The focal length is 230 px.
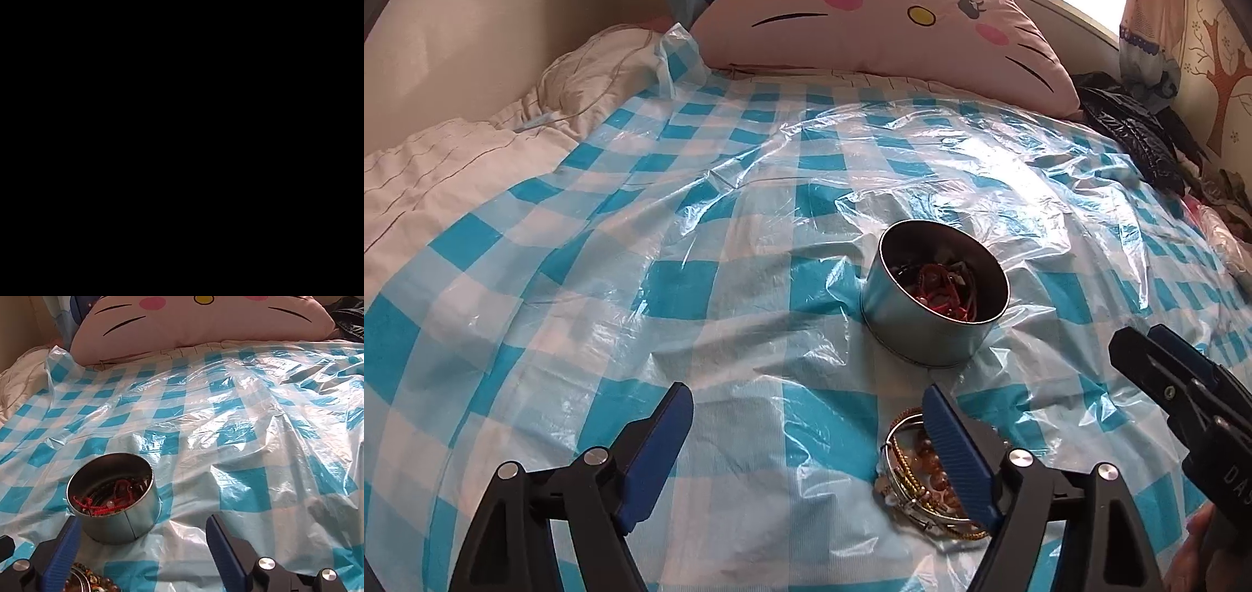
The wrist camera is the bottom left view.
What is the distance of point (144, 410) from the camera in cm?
46.0

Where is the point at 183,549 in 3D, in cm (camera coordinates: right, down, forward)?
(0.4, 9.4, 18.9)

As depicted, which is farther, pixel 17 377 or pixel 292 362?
pixel 17 377

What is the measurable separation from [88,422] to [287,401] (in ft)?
1.347

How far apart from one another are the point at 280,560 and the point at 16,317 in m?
1.374

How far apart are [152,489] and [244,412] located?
0.745 ft

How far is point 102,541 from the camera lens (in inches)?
8.33

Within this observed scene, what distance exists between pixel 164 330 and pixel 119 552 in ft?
2.623

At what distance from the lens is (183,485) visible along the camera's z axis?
26.4cm

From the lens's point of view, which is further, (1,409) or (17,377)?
(17,377)

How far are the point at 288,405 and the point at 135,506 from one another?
32.2 cm

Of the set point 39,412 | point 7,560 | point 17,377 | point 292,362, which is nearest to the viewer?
point 7,560

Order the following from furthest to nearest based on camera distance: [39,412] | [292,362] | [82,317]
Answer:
[82,317]
[292,362]
[39,412]

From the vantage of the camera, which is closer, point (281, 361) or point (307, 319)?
point (281, 361)

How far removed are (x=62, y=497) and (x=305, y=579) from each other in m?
0.283

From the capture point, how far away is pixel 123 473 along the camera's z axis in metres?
0.267

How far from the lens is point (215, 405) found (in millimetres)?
420

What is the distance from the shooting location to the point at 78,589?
0.517 feet

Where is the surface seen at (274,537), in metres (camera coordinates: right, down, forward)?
(0.090, 0.084, 0.189)

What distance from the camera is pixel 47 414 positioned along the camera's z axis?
535 millimetres

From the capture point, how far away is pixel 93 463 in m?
0.259

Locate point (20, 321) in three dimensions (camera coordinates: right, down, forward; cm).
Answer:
(-81.2, -68.5, 85.4)

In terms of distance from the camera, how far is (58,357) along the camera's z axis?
66.3 centimetres
